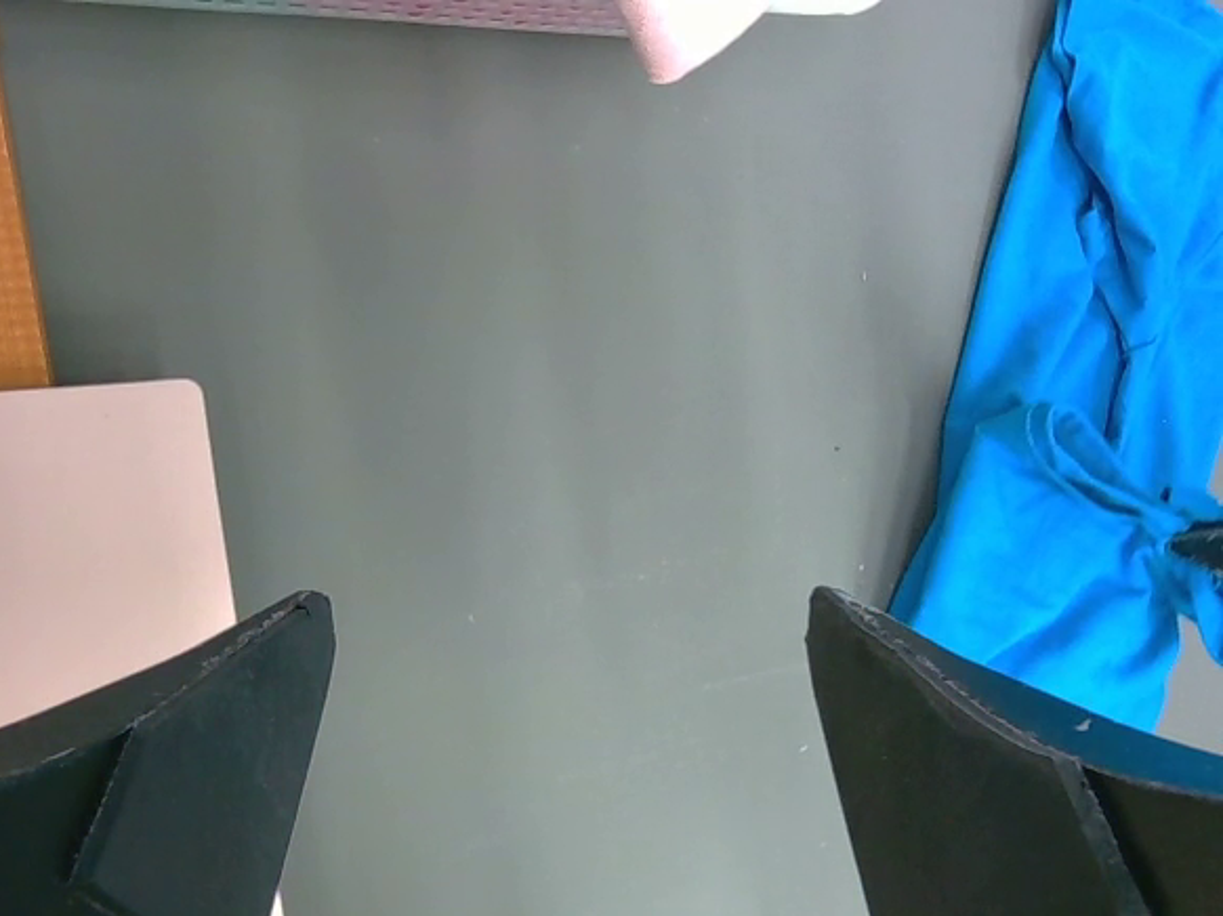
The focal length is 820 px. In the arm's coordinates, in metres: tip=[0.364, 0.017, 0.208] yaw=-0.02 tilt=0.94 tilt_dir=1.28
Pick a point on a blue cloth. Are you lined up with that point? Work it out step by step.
Blue cloth: pixel (1066, 561)
Where the gripper would land if lowered vertically: (411, 561)
Error right in the picture ≈ 0.326 m
Error up in the picture ≈ -0.006 m
Picture right, in the arm's axes = (cos(yaw), sin(yaw)) = (cos(-0.02), sin(-0.02)) = (1.000, -0.020)
Picture up, in the arm's axes = (-sin(yaw), cos(yaw)) = (0.020, 1.000)
Move = error right × picture right + error up × picture up = 0.326 × (1.000, -0.020) + (-0.006) × (0.020, 1.000) = (0.326, -0.013) m
Goal = tip + move = (0.364, 0.017) + (0.326, -0.013) = (0.690, 0.004) m
Length of the move = √(0.326² + (-0.013)²) = 0.326 m
Lined up (within 0.02 m)? 0.326 ≥ 0.02, so no
